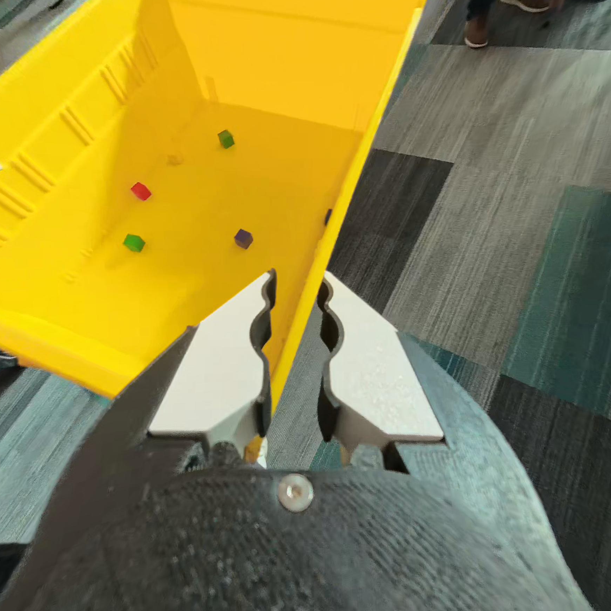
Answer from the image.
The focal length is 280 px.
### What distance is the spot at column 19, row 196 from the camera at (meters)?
0.175 m.

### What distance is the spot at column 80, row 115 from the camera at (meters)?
0.191 m.

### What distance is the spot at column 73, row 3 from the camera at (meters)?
3.507 m.

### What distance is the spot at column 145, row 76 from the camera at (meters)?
0.223 m.

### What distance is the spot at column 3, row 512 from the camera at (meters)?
1.226 m.

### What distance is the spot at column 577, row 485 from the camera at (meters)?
0.902 m.

